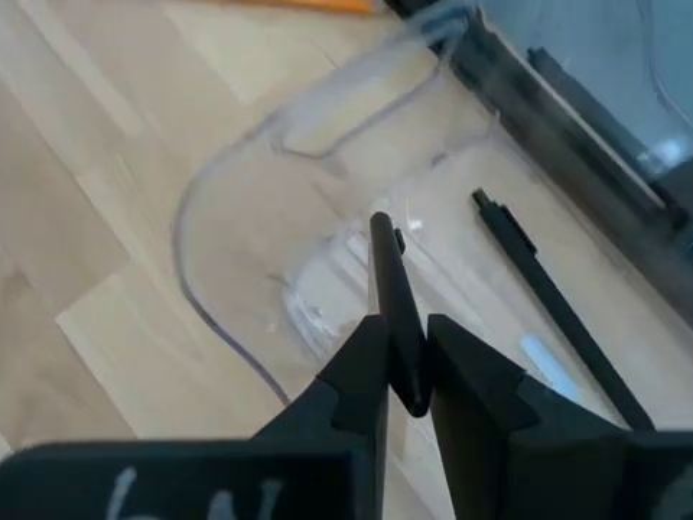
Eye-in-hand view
1. how far between point (10, 252) and point (290, 276)
I need it in centimeters.
14.6cm.
2. Give me the depth of point (156, 59). I need it in centimeters.
26.6cm.
3. In this picture, how far from the camera is point (620, 142) in centimeters?
23.0cm.
4. Is point (420, 389) further away from the camera than point (169, 296)? Reply YES or NO.
NO.
5. Point (145, 236) from point (420, 389), distance in centimeters?
19.8cm.
6. Is the gap between the camera and point (145, 236) smaller than 10cm? Reply YES or NO.
NO.
7. Guess how far point (10, 252) is from the lens. I need it in centimeters.
24.7cm.
